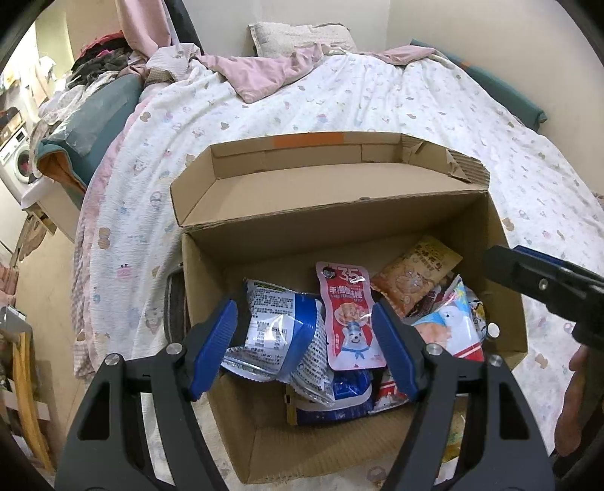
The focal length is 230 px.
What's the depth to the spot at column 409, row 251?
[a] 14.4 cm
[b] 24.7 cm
b
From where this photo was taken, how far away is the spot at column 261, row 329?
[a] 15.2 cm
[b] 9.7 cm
a
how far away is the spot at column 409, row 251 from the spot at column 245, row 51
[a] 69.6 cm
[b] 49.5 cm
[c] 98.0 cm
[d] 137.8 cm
d
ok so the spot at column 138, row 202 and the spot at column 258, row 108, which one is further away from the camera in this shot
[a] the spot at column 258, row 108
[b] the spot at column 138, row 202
a
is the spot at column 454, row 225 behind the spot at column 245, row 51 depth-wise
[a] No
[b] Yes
a
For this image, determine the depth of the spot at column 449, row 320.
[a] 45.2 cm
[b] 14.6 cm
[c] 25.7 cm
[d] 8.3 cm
b
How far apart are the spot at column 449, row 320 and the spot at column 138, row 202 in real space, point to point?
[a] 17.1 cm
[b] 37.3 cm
b
